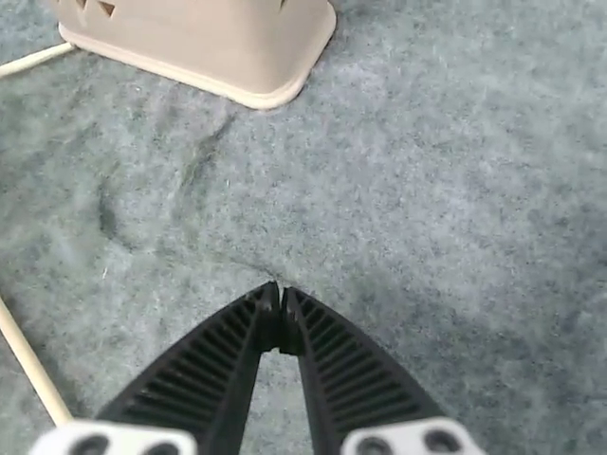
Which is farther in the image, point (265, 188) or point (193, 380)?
point (265, 188)

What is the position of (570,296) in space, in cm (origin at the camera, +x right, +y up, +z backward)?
(9.5, -2.5, -15.8)

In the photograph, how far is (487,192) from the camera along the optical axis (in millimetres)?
177

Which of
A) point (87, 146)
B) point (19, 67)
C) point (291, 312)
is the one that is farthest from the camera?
point (19, 67)

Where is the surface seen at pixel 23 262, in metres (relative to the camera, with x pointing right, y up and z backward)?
(-0.124, -0.015, -0.184)

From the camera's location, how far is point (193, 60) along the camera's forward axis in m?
0.195

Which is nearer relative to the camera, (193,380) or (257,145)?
(193,380)

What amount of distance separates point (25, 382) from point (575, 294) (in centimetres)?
21.0

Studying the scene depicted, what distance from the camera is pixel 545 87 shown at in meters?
0.191

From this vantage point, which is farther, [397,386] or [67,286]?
[67,286]

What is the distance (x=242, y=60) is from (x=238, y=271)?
0.289 feet

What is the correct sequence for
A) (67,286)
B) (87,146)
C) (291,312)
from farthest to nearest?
(87,146) > (67,286) > (291,312)

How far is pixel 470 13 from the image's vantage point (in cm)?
21.1

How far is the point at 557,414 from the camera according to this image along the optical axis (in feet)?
0.472

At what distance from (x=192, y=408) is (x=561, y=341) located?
5.17 inches

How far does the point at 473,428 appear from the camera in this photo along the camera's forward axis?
14.5 centimetres

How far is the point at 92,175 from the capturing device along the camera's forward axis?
7.75 inches

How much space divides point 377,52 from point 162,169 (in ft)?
0.381

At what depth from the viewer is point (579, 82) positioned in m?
0.190

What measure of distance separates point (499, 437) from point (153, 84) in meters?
0.212

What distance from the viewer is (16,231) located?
190 mm

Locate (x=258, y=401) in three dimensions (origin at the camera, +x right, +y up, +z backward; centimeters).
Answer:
(-2.0, -6.3, -15.5)

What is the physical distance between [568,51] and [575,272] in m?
0.106
